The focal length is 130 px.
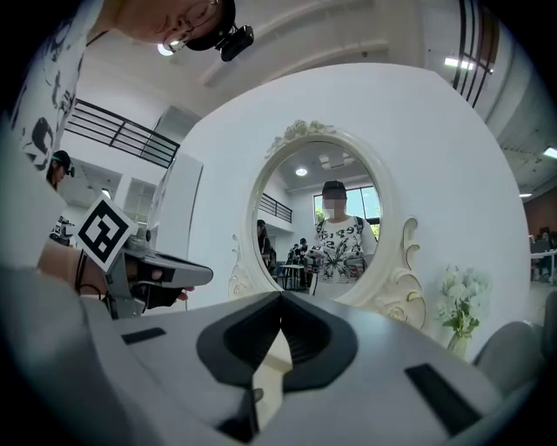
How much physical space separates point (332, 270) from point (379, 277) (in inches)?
5.34

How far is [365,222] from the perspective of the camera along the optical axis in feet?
1.091

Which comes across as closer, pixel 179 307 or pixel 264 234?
pixel 264 234

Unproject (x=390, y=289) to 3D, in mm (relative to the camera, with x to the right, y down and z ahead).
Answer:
(257, 152, 235)

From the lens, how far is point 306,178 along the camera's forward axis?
0.476m

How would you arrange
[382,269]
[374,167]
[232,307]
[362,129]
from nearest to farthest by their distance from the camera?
[232,307] < [382,269] < [374,167] < [362,129]

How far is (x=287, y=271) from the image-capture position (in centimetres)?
44.0

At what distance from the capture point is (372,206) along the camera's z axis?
324 millimetres

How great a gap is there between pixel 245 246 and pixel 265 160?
363 mm

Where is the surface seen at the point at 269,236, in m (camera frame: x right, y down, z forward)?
(-0.042, 0.047, 0.508)

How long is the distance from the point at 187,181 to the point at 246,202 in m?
0.861

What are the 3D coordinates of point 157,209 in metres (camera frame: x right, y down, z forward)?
(-1.161, -0.142, 0.980)

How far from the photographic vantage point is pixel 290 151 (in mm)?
504

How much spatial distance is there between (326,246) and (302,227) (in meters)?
0.105

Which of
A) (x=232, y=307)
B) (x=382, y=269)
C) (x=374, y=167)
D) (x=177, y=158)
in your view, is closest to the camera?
(x=232, y=307)

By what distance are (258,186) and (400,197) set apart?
0.496m

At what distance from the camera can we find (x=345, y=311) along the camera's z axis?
0.218ft

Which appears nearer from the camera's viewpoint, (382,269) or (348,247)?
(382,269)

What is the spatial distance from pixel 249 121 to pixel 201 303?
127.7 cm

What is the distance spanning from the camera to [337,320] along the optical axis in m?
0.058

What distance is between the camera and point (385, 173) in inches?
10.98

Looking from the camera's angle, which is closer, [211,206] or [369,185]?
[369,185]

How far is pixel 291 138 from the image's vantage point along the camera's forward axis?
46.7 cm
